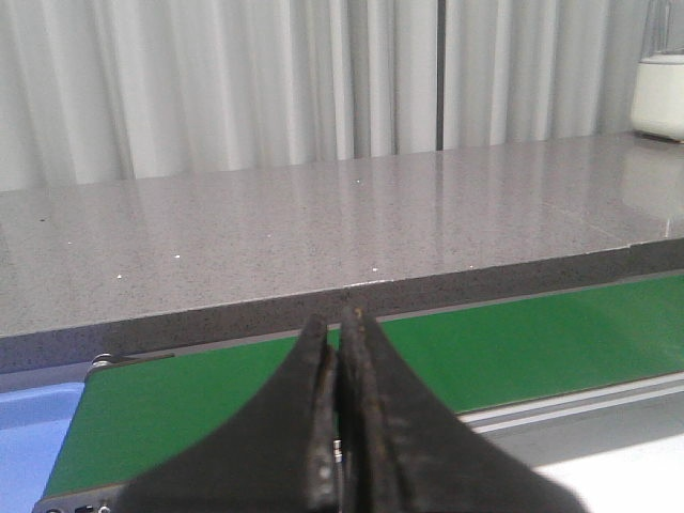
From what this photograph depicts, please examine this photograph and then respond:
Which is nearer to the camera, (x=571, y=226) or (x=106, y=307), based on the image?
(x=106, y=307)

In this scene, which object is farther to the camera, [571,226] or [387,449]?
[571,226]

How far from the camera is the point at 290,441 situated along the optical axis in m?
0.064

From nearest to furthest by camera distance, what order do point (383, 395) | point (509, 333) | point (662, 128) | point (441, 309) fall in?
point (383, 395)
point (509, 333)
point (441, 309)
point (662, 128)

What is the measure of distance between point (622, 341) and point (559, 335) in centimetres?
5.3

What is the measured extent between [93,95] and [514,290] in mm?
881

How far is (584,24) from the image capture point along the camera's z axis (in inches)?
48.57

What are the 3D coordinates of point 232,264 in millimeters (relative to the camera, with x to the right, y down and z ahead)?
(-135, 39, 640)

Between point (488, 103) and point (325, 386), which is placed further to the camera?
point (488, 103)

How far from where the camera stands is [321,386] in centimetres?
8.8

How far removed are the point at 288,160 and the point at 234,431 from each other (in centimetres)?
112.6

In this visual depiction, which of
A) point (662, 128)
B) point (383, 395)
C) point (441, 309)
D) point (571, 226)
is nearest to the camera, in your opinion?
point (383, 395)

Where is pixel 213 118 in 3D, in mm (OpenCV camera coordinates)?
(-274, -242, 1109)

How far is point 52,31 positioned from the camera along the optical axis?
974mm

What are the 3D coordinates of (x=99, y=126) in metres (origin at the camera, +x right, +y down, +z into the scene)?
(-0.490, -0.214, 1.066)

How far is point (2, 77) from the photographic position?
0.979 metres

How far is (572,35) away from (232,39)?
78.8cm

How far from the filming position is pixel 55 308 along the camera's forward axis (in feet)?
1.822

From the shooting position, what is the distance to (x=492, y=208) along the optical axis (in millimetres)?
794

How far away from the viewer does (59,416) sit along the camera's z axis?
52.6cm

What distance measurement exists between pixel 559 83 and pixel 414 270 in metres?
0.906

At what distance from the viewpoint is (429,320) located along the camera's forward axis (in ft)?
1.754

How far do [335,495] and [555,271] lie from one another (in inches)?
24.03
